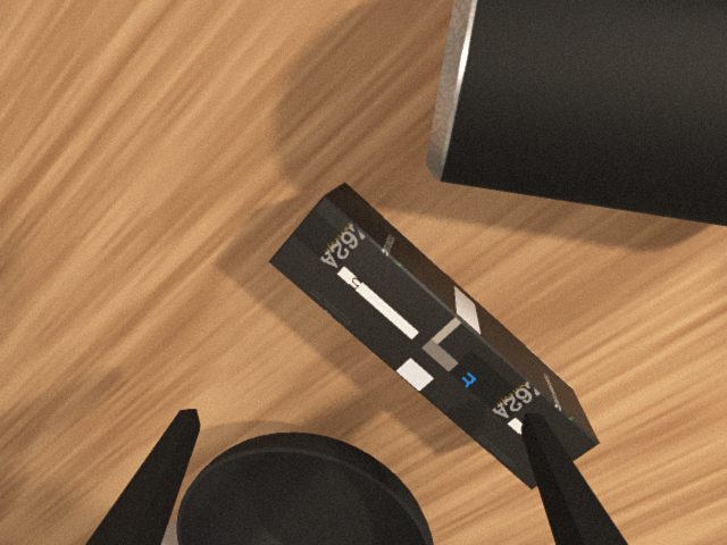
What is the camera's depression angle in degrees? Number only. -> 70
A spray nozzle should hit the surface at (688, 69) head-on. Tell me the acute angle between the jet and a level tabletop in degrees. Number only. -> 86
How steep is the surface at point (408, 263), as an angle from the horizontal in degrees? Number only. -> 89
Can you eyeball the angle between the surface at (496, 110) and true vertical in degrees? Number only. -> 67
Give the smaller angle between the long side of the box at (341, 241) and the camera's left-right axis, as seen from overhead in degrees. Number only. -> 41
